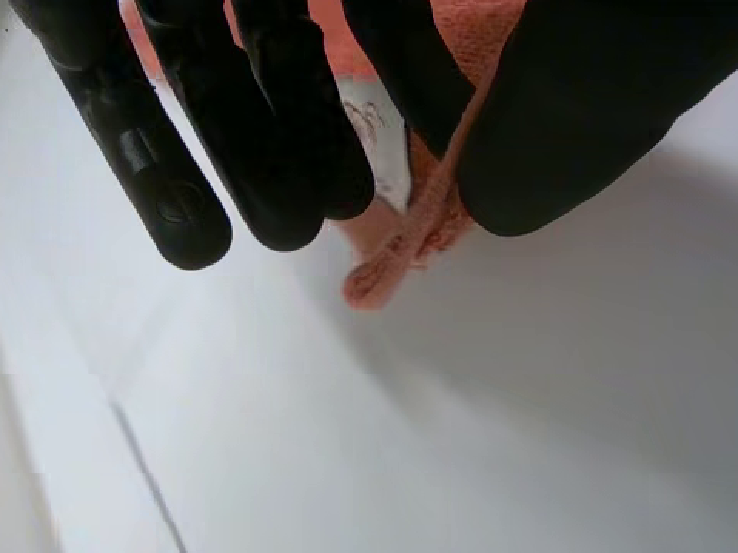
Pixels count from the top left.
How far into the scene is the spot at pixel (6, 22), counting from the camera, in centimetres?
approx. 62.4 cm

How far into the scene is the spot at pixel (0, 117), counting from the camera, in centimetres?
approx. 56.3 cm

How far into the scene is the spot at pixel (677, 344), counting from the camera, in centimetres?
approx. 16.7 cm

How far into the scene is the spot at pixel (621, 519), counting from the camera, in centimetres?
approx. 16.9 cm

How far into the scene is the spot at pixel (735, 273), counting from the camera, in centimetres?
approx. 16.1 cm

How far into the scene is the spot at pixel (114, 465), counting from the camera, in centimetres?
approx. 33.1 cm

